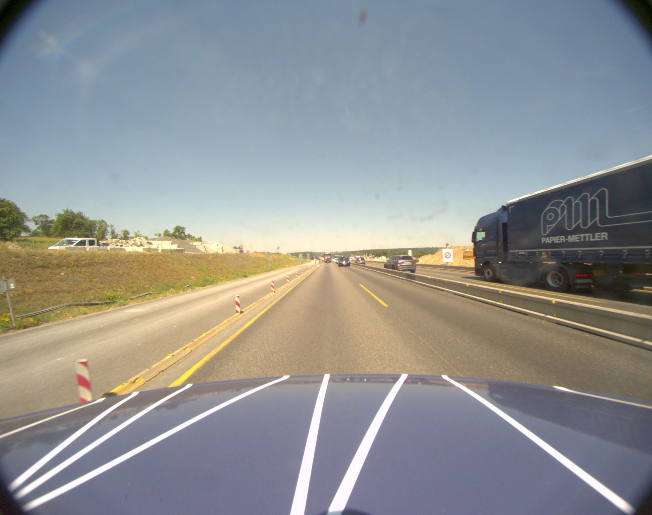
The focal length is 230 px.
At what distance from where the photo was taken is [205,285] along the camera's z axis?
634 inches

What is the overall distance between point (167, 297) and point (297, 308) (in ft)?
26.9

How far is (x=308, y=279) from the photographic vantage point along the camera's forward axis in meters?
18.4

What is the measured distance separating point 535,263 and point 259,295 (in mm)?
11862

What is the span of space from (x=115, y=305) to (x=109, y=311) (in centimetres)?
51

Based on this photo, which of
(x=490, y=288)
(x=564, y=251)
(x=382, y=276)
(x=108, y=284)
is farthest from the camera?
(x=382, y=276)

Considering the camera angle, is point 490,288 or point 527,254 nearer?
point 527,254

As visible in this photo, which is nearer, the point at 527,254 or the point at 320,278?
the point at 527,254

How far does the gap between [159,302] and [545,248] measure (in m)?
16.0

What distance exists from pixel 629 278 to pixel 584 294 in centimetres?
109

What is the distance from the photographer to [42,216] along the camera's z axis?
77963 millimetres

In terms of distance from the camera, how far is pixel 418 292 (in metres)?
10.4

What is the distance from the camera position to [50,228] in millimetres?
79974

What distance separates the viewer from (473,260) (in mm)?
28636

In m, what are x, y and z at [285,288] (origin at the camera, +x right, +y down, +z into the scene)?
(-2.30, 1.55, 12.74)

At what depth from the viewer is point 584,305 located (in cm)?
706

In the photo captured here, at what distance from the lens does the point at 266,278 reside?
20243 millimetres

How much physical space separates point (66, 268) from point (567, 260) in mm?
22084

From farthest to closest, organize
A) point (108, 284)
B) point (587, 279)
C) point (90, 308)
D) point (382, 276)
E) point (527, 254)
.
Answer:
1. point (382, 276)
2. point (108, 284)
3. point (527, 254)
4. point (90, 308)
5. point (587, 279)

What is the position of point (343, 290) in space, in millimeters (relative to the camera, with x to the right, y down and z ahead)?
(814, 1544, 11642)

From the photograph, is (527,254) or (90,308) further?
(527,254)

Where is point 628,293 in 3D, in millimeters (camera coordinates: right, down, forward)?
(10518, 1156, 7983)

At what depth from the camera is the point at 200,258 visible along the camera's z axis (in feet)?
82.2
